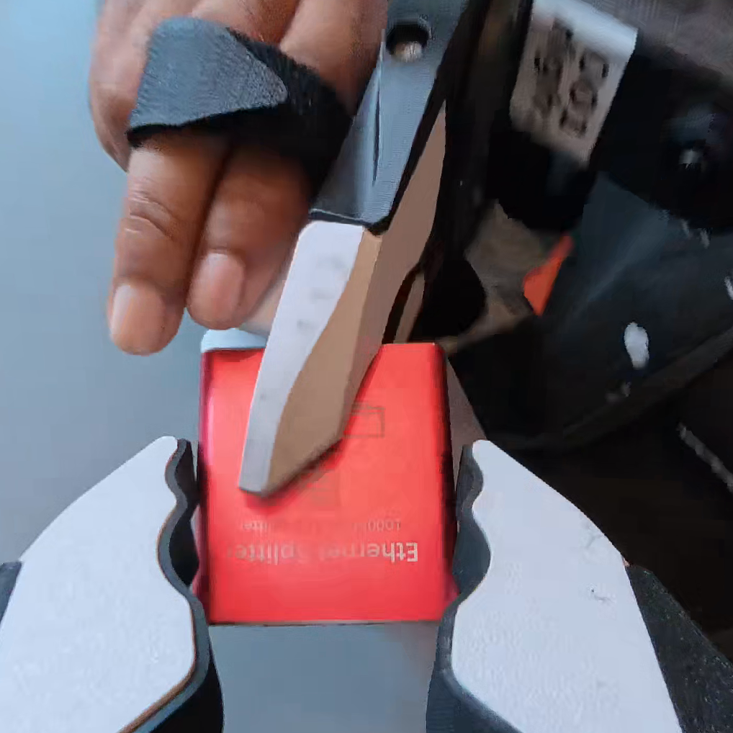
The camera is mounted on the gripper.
the surface at column 260, row 556 depth estimate	12 centimeters
the surface at column 297, row 437 distance from lens	12 centimeters
the surface at column 627, row 270 distance from lens	31 centimeters
depth reading for the surface at column 106, row 14	16 centimeters
camera depth of the surface at column 424, row 417	13 centimeters
depth to the surface at column 347, row 290	12 centimeters
depth reading for the surface at column 218, row 461	12 centimeters
